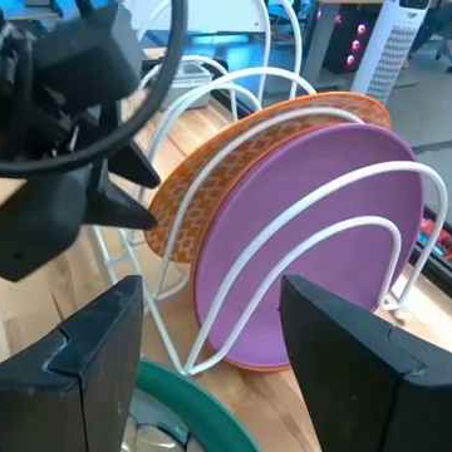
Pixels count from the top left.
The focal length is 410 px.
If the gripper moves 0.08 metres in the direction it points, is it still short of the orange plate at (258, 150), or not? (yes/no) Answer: yes
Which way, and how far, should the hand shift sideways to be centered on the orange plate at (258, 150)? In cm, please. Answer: 3.4 centimetres to the right
